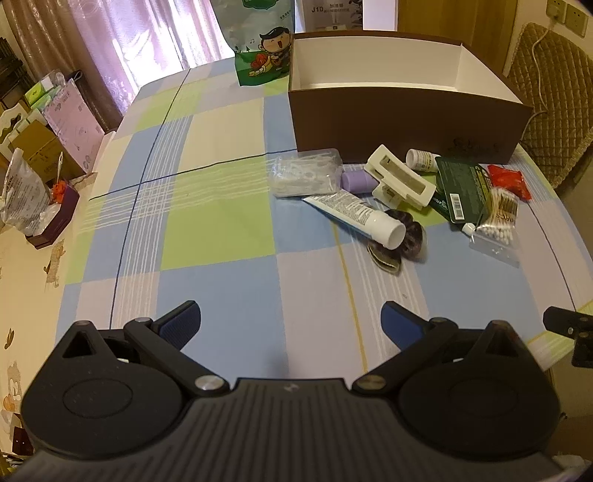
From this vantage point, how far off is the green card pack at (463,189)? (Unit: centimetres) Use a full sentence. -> The estimated depth of the green card pack at (463,189) from the camera is 28.3 centimetres.
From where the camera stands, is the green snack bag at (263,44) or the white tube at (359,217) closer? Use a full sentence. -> When the green snack bag at (263,44) and the white tube at (359,217) are compared by distance to the camera, the closer is the white tube.
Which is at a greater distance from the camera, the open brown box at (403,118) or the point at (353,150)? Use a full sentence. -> Between the open brown box at (403,118) and the point at (353,150), the object deeper in the scene is the point at (353,150).
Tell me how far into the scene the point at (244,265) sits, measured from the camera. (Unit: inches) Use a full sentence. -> In camera coordinates, the point at (244,265) has a depth of 11.8 inches.
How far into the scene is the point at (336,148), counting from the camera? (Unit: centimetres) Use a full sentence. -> Relative to the camera, the point at (336,148) sits at a depth of 33.9 centimetres.
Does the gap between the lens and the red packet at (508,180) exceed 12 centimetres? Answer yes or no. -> yes
